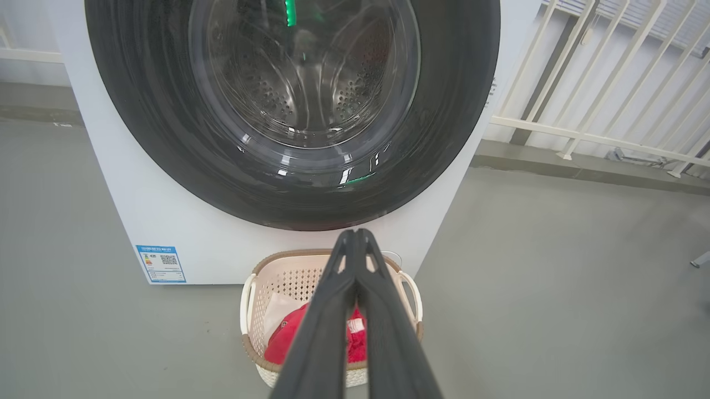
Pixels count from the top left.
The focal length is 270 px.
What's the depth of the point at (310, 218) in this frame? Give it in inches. 19.1 in
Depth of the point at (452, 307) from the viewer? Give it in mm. 731 mm
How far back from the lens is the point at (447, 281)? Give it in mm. 805 mm
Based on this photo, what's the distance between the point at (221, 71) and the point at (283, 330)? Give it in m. 0.426 m
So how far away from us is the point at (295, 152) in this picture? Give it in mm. 453 mm
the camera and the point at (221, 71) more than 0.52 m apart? No
